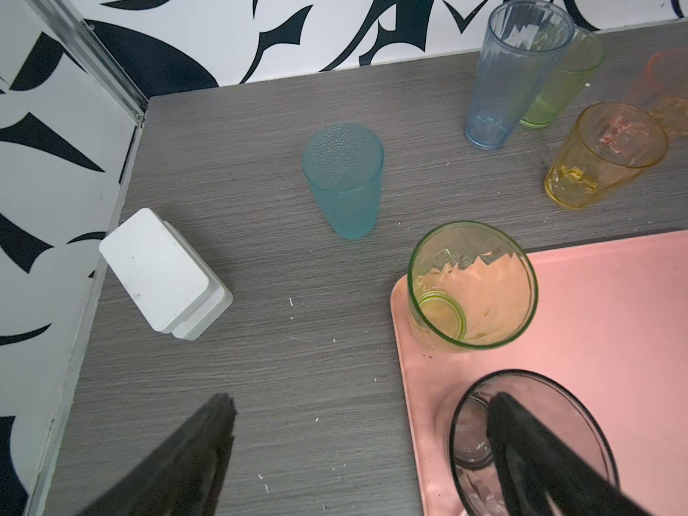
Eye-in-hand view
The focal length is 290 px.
In which lateral direction, left or right, does the tall frosted teal tumbler @ (343, 153) sit relative to the gripper?
left
Could you work out how far sideways the hand has to go to line up with the pink tray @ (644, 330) (cm)? No need to be exact. Spell it out.
right: thirty centimetres
Forward gap along the gripper's axis between gripper tips and the pink tray (cm)? No need to be exact. Spell it out.
seventeen centimetres
How far in front of the end effector tip, along its axis, is the tall frosted teal tumbler @ (343, 153) (cm)? No need to be exact. Spell it out.
twenty-three centimetres
